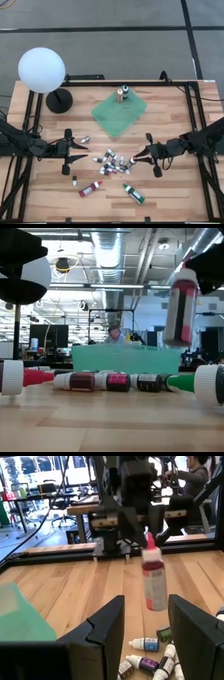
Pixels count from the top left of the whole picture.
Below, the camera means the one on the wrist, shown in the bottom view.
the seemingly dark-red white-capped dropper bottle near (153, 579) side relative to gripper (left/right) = right
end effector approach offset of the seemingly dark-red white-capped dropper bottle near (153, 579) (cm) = 17.8
